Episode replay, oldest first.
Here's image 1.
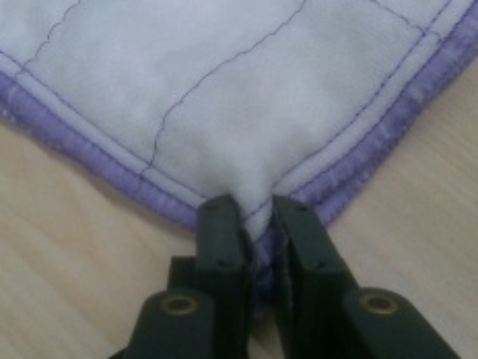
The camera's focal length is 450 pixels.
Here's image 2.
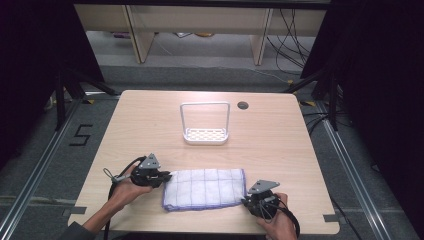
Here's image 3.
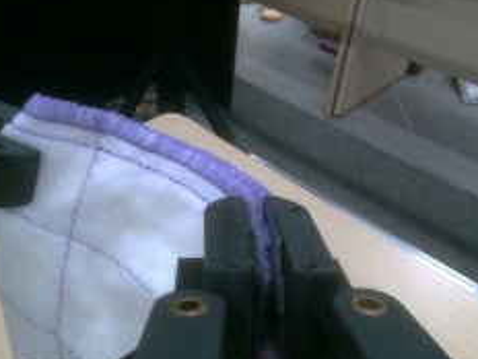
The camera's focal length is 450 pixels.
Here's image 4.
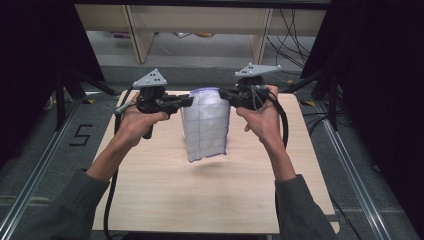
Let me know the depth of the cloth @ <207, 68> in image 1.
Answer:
4.6 inches.
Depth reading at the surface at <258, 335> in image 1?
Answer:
3.5 inches.
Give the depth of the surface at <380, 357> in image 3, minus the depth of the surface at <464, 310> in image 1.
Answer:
-2.0 inches.
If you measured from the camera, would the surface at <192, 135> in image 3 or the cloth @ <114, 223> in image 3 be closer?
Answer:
The cloth @ <114, 223> in image 3.
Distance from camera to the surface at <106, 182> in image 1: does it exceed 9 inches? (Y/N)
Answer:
N.
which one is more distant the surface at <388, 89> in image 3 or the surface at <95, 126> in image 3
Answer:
The surface at <388, 89> in image 3.
